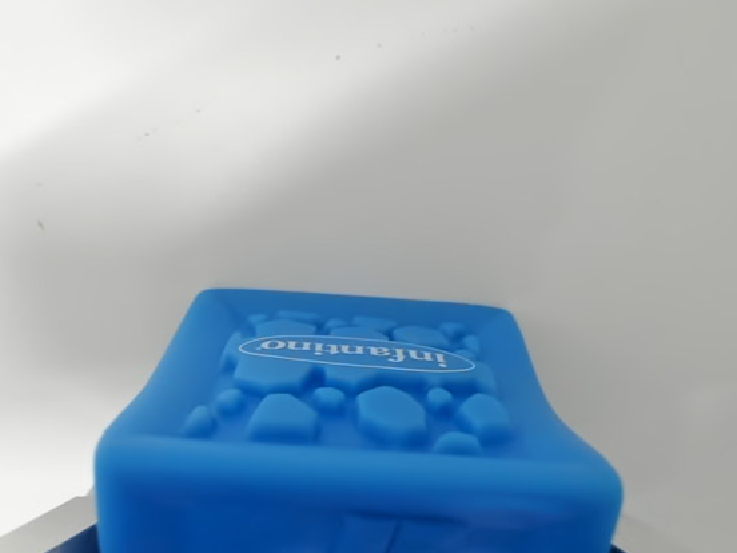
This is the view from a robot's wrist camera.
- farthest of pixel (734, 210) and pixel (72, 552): Pixel (734, 210)
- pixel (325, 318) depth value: 10.2 centimetres
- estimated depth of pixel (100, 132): 10.4 centimetres
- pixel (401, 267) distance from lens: 11.1 centimetres
